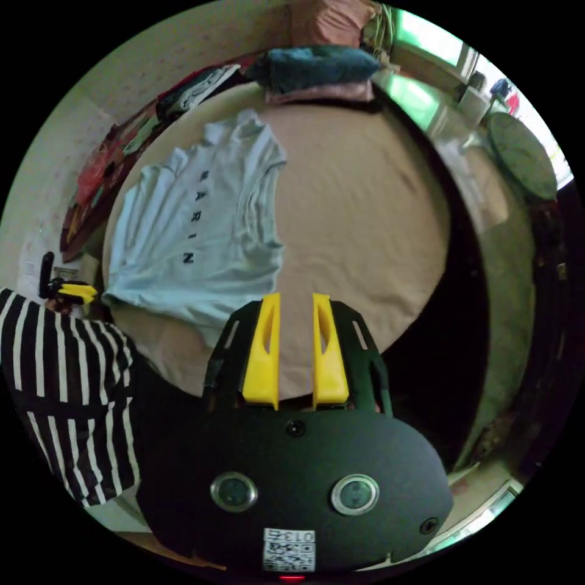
dist the point at (x=262, y=150) to the point at (x=303, y=202)?
Options: 15.8 centimetres | 7.2 centimetres
15.8 centimetres
Please report the distance between the lens and the point at (x=262, y=150).
Options: 26.1 centimetres | 13.8 centimetres
26.1 centimetres
Estimate the distance between the camera and the point at (x=194, y=314).
Options: 15.0 centimetres | 24.8 centimetres
24.8 centimetres
Estimate how far from the lens the point at (x=168, y=323) is.
Options: 49.1 centimetres | 27.7 centimetres
27.7 centimetres
What distance is the point at (x=367, y=229) from the camera at?
Options: 23.9 centimetres | 16.2 centimetres
23.9 centimetres
Does the point at (x=173, y=223) lie beyond 10 centimetres of the camera?
Options: Yes | No
Yes
Find the distance between the point at (x=303, y=202) and the camera.
Options: 25.2 centimetres | 114.2 centimetres | 53.7 centimetres
25.2 centimetres
